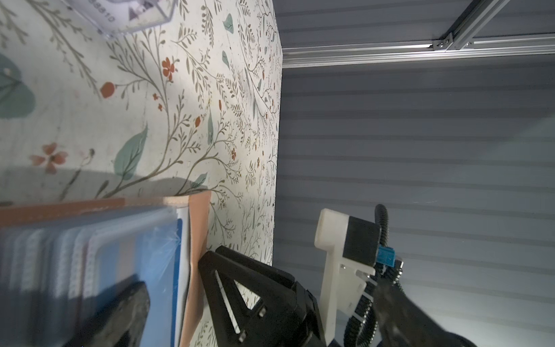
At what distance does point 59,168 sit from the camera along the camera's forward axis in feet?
0.263

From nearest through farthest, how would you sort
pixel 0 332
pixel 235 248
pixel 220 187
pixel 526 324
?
pixel 0 332, pixel 220 187, pixel 235 248, pixel 526 324

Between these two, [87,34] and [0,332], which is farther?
[87,34]

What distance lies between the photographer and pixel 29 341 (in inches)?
2.47

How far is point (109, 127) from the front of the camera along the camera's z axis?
3.95 inches

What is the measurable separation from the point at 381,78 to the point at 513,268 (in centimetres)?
52.4

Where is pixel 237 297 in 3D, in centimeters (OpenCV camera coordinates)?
(-3.9, 10.7, 21.4)

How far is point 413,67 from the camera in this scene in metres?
0.649

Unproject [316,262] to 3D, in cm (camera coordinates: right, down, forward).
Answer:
(10.1, 22.1, 63.1)

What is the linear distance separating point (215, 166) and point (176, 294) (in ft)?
0.384

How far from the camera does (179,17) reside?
0.148 meters

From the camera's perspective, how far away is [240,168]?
0.993 ft

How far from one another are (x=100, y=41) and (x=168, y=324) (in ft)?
0.438

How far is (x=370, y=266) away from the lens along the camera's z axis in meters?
0.176

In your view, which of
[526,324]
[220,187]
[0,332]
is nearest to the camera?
[0,332]

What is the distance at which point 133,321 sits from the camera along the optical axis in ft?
0.274

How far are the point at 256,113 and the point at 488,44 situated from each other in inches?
25.74

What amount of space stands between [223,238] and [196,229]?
8.5 cm

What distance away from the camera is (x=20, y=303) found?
0.060 meters

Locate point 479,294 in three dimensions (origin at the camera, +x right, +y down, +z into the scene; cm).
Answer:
(46.4, 26.0, 58.0)

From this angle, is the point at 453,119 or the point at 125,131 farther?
the point at 453,119
